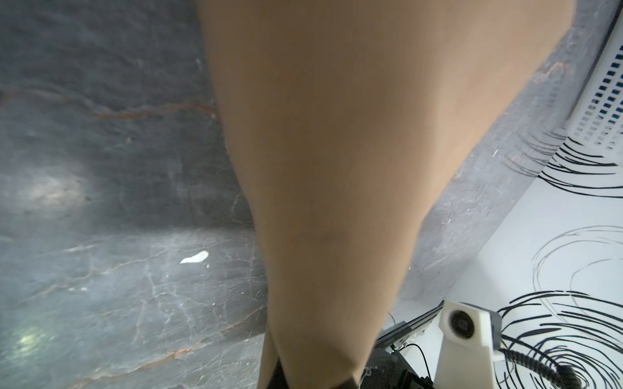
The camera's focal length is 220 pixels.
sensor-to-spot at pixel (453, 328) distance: 21.0 cm
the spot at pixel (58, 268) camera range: 7.5 cm
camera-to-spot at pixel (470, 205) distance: 29.7 cm
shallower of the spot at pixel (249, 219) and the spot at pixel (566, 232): the spot at pixel (249, 219)
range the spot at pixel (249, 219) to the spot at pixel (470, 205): 31.3 cm
